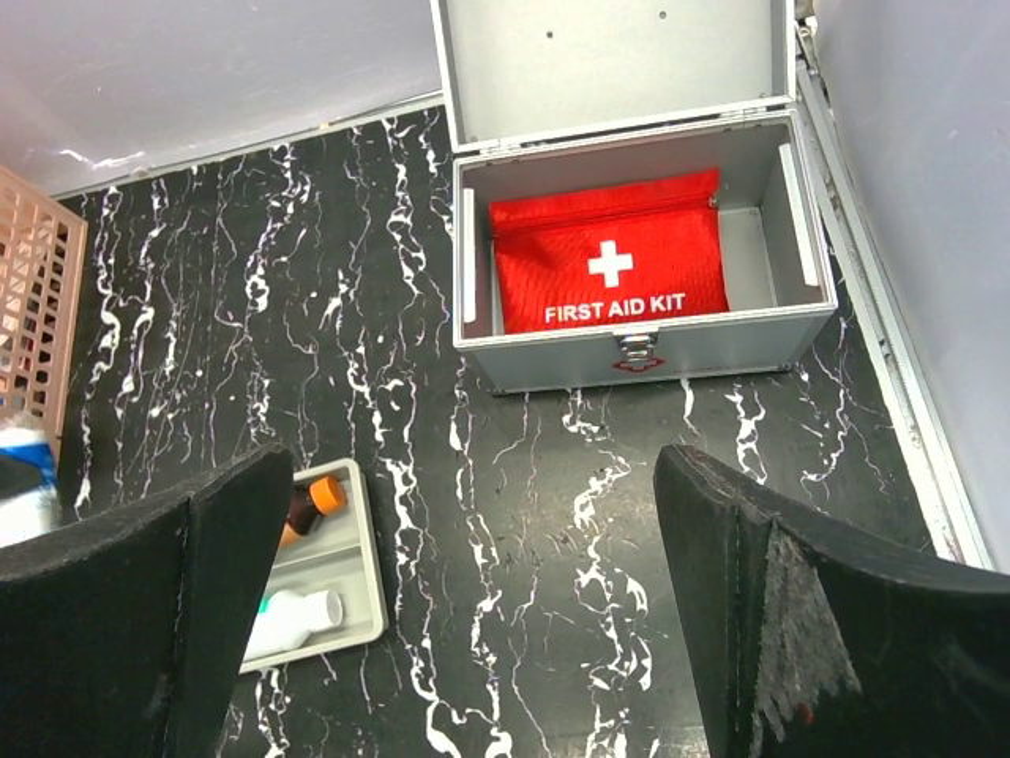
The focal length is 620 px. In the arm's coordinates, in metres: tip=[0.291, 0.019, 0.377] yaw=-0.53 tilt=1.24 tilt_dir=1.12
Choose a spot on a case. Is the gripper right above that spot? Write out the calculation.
Case: at (587, 93)
Spot straight below the gripper: (592, 562)
Offset right in the picture ≈ 0.026 m
Offset up in the picture ≈ 0.345 m
Picture right, in the arm's axes = (cos(yaw), sin(yaw)) = (cos(-0.53), sin(-0.53)) = (0.863, -0.506)
Picture up, in the arm's axes = (-sin(yaw), cos(yaw)) = (0.506, 0.863)
Move = offset right × picture right + offset up × picture up = 0.026 × (0.863, -0.506) + 0.345 × (0.506, 0.863) = (0.197, 0.285) m
Target = tip + move = (0.291, 0.019) + (0.197, 0.285) = (0.488, 0.304) m
Distance to move = √(0.197² + 0.285²) = 0.346 m
Lined up (within 0.02 m)? 0.346 ≥ 0.02, so no
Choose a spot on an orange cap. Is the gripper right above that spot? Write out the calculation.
Orange cap: at (327, 496)
Spot straight below the gripper: (592, 562)
Offset right in the picture ≈ -0.207 m
Offset up in the picture ≈ 0.053 m
Picture right, in the arm's axes = (cos(yaw), sin(yaw)) = (cos(-0.53), sin(-0.53)) = (0.863, -0.506)
Picture up, in the arm's axes = (-sin(yaw), cos(yaw)) = (0.506, 0.863)
Move = offset right × picture right + offset up × picture up = -0.207 × (0.863, -0.506) + 0.053 × (0.506, 0.863) = (-0.152, 0.150) m
Target = tip + move = (0.291, 0.019) + (-0.152, 0.150) = (0.139, 0.169) m
Distance to move = √((-0.152)² + 0.150²) = 0.214 m
Lined up (within 0.02 m)? 0.214 ≥ 0.02, so no
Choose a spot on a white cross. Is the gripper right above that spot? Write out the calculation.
White cross: at (608, 264)
Spot straight below the gripper: (592, 562)
Offset right in the picture ≈ 0.031 m
Offset up in the picture ≈ 0.228 m
Picture right, in the arm's axes = (cos(yaw), sin(yaw)) = (cos(-0.53), sin(-0.53)) = (0.863, -0.506)
Picture up, in the arm's axes = (-sin(yaw), cos(yaw)) = (0.506, 0.863)
Move = offset right × picture right + offset up × picture up = 0.031 × (0.863, -0.506) + 0.228 × (0.506, 0.863) = (0.142, 0.181) m
Target = tip + move = (0.291, 0.019) + (0.142, 0.181) = (0.433, 0.200) m
Distance to move = √(0.142² + 0.181²) = 0.230 m
Lined up (within 0.02 m)? 0.230 ≥ 0.02, so no
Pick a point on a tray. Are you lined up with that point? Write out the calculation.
Tray: at (335, 556)
Spot straight below the gripper: (592, 562)
Offset right in the picture ≈ -0.215 m
Offset up in the picture ≈ 0.009 m
Picture right, in the arm's axes = (cos(yaw), sin(yaw)) = (cos(-0.53), sin(-0.53)) = (0.863, -0.506)
Picture up, in the arm's axes = (-sin(yaw), cos(yaw)) = (0.506, 0.863)
Move = offset right × picture right + offset up × picture up = -0.215 × (0.863, -0.506) + 0.009 × (0.506, 0.863) = (-0.181, 0.117) m
Target = tip + move = (0.291, 0.019) + (-0.181, 0.117) = (0.110, 0.136) m
Distance to move = √((-0.181)² + 0.117²) = 0.216 m
Lined up (within 0.02 m)? 0.216 ≥ 0.02, so no
